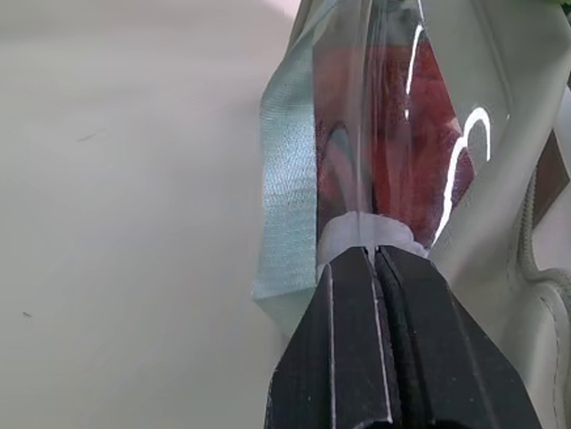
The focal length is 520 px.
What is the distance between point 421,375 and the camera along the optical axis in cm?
5.9

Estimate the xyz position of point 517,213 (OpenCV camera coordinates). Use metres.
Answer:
(0.053, 0.000, 0.114)

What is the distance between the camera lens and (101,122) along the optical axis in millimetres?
248

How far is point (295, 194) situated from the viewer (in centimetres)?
15.8

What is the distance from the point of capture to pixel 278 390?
6.3 centimetres

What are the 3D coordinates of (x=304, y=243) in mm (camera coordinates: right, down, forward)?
(6, 8, 146)

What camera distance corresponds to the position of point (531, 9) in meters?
0.125

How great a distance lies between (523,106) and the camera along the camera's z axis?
12.0 cm

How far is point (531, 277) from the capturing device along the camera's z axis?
0.110 meters

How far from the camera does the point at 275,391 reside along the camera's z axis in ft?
0.206

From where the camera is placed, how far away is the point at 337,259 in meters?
0.083
